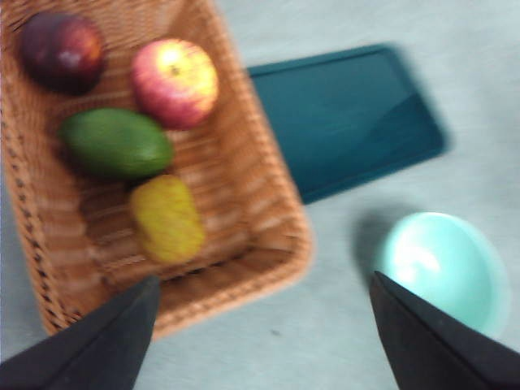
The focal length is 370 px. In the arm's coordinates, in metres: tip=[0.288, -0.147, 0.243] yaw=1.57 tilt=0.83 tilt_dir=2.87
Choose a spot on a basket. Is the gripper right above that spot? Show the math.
Basket: at (84, 255)
Spot straight below the gripper: (197, 334)
Gap right in the picture ≈ -0.095 m
Gap up in the picture ≈ 0.055 m
Picture right, in the arm's axes = (cos(yaw), sin(yaw)) = (cos(1.57), sin(1.57)) = (0.001, 1.000)
Picture up, in the arm's axes = (-sin(yaw), cos(yaw)) = (-1.000, 0.001)
Move = gap right × picture right + gap up × picture up = -0.095 × (0.001, 1.000) + 0.055 × (-1.000, 0.001) = (-0.055, -0.095) m
New position = tip + move = (0.288, -0.147) + (-0.055, -0.095) = (0.233, -0.242) m
Length of the move = √((-0.055)² + (-0.095)²) = 0.110 m
Lined up (within 0.02 m)? 0.110 ≥ 0.02, so no
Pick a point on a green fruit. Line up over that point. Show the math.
Green fruit: at (114, 142)
Spot straight below the gripper: (197, 334)
Gap right in the picture ≈ -0.080 m
Gap up in the picture ≈ 0.130 m
Picture right, in the arm's axes = (cos(yaw), sin(yaw)) = (cos(1.57), sin(1.57)) = (0.001, 1.000)
Picture up, in the arm's axes = (-sin(yaw), cos(yaw)) = (-1.000, 0.001)
Move = gap right × picture right + gap up × picture up = -0.080 × (0.001, 1.000) + 0.130 × (-1.000, 0.001) = (-0.130, -0.080) m
New position = tip + move = (0.288, -0.147) + (-0.130, -0.080) = (0.158, -0.227) m
Length of the move = √((-0.130)² + (-0.080)²) = 0.153 m
Lined up to begin with (within 0.02 m)? 0.153 ≥ 0.02, so no
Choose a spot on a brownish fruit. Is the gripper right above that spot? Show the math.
Brownish fruit: at (62, 48)
Spot straight below the gripper: (197, 334)
Gap right in the picture ≈ -0.128 m
Gap up in the picture ≈ 0.201 m
Picture right, in the arm's axes = (cos(yaw), sin(yaw)) = (cos(1.57), sin(1.57)) = (0.001, 1.000)
Picture up, in the arm's axes = (-sin(yaw), cos(yaw)) = (-1.000, 0.001)
Move = gap right × picture right + gap up × picture up = -0.128 × (0.001, 1.000) + 0.201 × (-1.000, 0.001) = (-0.201, -0.128) m
New position = tip + move = (0.288, -0.147) + (-0.201, -0.128) = (0.087, -0.275) m
Length of the move = √((-0.201)² + (-0.128)²) = 0.238 m
Lined up (within 0.02 m)? 0.238 ≥ 0.02, so no
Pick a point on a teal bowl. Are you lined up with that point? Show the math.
Teal bowl: at (434, 253)
Spot straight below the gripper: (197, 334)
Gap right in the picture ≈ 0.249 m
Gap up in the picture ≈ 0.086 m
Picture right, in the arm's axes = (cos(yaw), sin(yaw)) = (cos(1.57), sin(1.57)) = (0.001, 1.000)
Picture up, in the arm's axes = (-sin(yaw), cos(yaw)) = (-1.000, 0.001)
Move = gap right × picture right + gap up × picture up = 0.249 × (0.001, 1.000) + 0.086 × (-1.000, 0.001) = (-0.086, 0.249) m
New position = tip + move = (0.288, -0.147) + (-0.086, 0.249) = (0.202, 0.102) m
Length of the move = √((-0.086)² + 0.249²) = 0.263 m
Lined up (within 0.02 m)? 0.263 ≥ 0.02, so no
